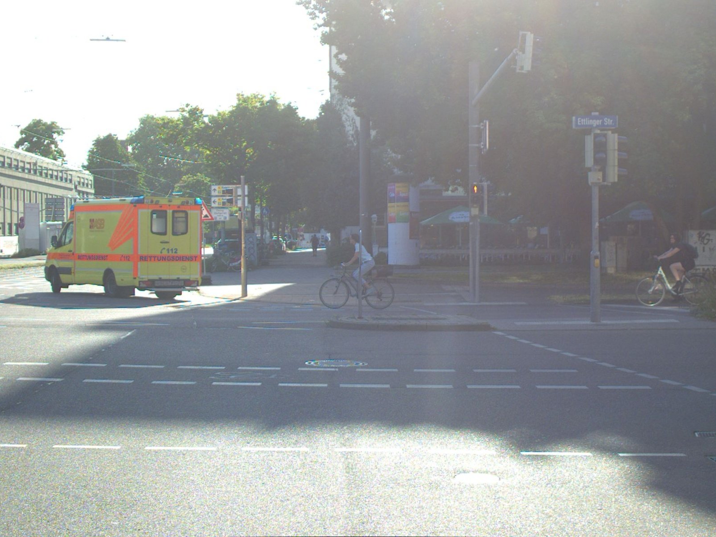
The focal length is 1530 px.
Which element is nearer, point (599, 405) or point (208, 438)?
point (208, 438)

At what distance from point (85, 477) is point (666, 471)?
4.06 metres

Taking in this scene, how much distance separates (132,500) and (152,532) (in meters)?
1.08

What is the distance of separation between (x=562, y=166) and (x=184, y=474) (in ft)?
116

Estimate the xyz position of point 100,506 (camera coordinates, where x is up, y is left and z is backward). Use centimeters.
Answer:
(-140, 153, -911)

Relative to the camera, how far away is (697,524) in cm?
873

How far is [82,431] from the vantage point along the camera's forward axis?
1246cm

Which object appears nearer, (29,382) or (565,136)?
(29,382)

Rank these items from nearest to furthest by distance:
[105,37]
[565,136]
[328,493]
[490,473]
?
1. [328,493]
2. [490,473]
3. [565,136]
4. [105,37]

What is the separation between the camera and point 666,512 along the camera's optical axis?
9.18m

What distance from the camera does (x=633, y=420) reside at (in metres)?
13.8

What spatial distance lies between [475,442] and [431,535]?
383 cm

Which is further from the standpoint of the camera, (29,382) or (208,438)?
(29,382)

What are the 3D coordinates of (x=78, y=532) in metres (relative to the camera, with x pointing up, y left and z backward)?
(-1.40, 1.50, -8.20)

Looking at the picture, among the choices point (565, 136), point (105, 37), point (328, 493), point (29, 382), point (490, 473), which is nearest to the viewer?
point (328, 493)

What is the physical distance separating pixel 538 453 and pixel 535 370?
6824 millimetres

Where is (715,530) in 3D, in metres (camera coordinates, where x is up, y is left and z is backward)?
(-1.46, -2.00, -8.60)

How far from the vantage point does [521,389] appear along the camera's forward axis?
16.3m

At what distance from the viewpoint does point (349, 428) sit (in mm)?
12932

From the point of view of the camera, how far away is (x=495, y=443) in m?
12.1

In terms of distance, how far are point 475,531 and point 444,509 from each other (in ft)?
2.25

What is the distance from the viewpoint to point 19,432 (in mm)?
12259

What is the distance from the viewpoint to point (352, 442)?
11956 mm
